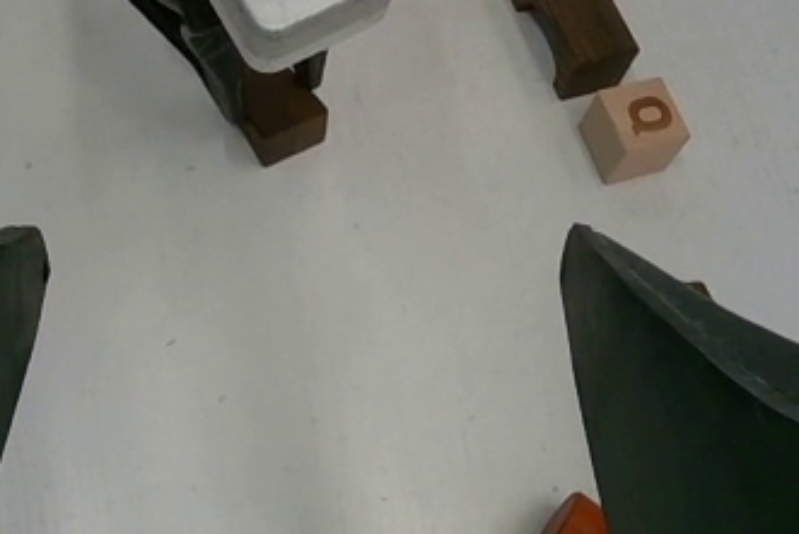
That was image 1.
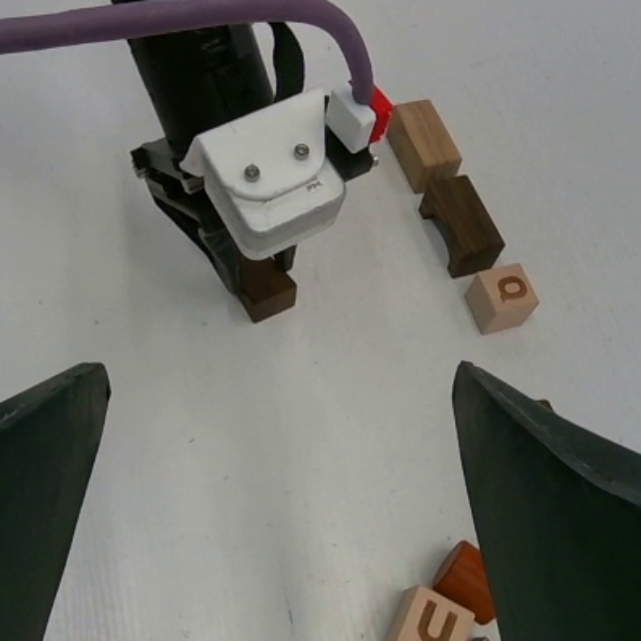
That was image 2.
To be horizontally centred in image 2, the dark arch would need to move left.
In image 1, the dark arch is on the right.
